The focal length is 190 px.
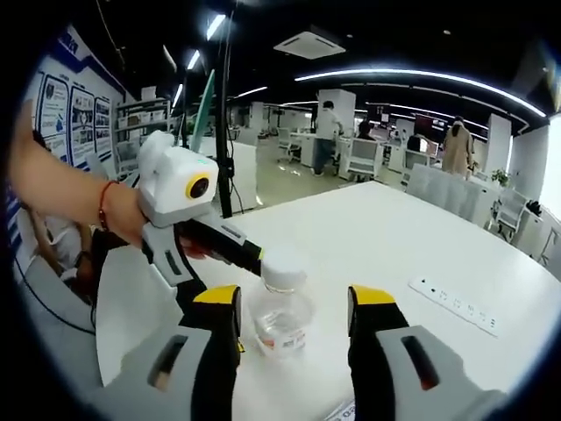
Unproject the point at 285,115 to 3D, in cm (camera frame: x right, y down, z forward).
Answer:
(-15.0, -259.5, 494.0)

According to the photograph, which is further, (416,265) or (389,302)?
(416,265)

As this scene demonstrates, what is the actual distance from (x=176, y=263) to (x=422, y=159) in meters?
2.723

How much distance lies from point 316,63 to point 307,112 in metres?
1.616

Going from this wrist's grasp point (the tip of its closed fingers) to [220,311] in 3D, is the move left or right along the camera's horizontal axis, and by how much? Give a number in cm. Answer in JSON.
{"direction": "left", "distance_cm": 4.5}

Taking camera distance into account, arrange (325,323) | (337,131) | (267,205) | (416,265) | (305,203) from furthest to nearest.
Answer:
1. (337,131)
2. (267,205)
3. (305,203)
4. (416,265)
5. (325,323)

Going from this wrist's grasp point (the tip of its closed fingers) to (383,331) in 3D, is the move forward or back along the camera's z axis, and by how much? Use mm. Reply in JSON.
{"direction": "back", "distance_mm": 73}

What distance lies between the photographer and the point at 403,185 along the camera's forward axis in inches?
97.00

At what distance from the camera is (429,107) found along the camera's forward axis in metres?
3.598

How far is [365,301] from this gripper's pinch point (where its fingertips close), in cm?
5.4

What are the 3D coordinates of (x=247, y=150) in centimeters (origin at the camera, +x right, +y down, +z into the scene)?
(-45.9, -58.0, 188.6)

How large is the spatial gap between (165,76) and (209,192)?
6.229 feet

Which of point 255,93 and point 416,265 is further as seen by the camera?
point 255,93

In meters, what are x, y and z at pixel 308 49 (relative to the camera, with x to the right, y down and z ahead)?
(0.329, -2.757, 2.413)

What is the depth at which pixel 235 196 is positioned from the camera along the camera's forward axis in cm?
195.7

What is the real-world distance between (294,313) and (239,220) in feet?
1.343

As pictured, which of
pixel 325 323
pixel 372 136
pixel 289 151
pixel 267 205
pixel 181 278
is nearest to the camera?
pixel 181 278

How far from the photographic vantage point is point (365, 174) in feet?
8.967

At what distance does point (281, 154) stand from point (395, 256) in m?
4.735

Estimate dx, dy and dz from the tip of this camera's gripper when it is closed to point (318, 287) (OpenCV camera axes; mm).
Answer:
(39, 92, 176)

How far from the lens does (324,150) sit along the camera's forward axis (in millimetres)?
3600

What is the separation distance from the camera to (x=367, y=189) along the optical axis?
0.806 meters

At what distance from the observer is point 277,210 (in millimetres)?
577

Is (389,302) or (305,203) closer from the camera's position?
(389,302)

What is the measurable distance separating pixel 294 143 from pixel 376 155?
2.498 metres

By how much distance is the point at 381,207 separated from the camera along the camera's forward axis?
633mm

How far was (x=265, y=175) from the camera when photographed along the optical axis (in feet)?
11.501
